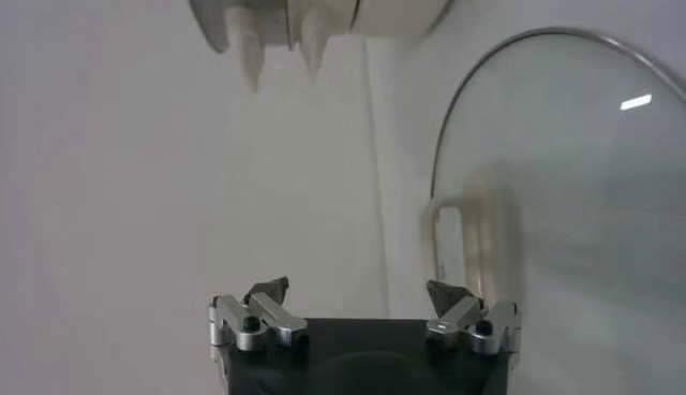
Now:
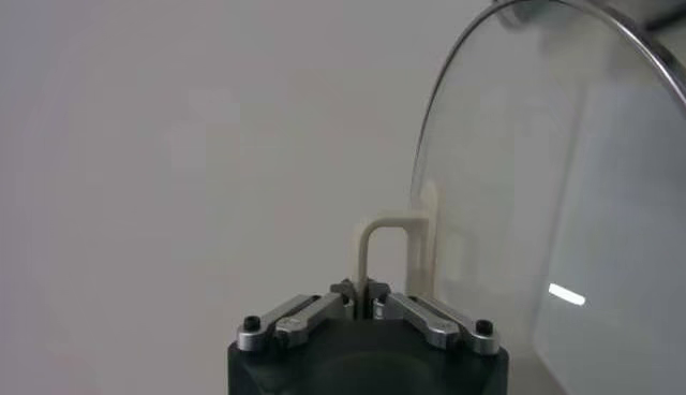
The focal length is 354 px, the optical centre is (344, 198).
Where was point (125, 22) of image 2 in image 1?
out of view
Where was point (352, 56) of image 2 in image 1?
[168, 108]
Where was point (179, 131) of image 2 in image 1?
[3, 206]
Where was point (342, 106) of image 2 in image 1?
[168, 153]
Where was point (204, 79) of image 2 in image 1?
[24, 152]
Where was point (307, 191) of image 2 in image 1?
[150, 237]
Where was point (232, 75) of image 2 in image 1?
[54, 143]
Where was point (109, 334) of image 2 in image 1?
out of view
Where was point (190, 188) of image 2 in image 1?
[24, 262]
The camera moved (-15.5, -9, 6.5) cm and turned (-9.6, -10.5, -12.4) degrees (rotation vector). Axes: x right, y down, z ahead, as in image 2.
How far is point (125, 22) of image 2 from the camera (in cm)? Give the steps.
In image 1: out of view, so can't triangulate
Depth: about 56.8 cm
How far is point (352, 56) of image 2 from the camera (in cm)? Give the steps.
In image 1: (168, 108)
Lens distortion: small
Without the rotation = (168, 108) rotated by (9.6, 10.5, 12.4) degrees = (263, 21)
Shift in x = 263 - 352 = -89 px
Pixels from centre = 263 - 344 = -81 px
Depth = (focal length * move right - pixels from centre * move ahead) / shift = (354 * (-15.5) - (-81) * 6.5) / (-89) = (-5487 - (-526.5)) / (-89) = -4960.5 / (-89) = 55.7 cm
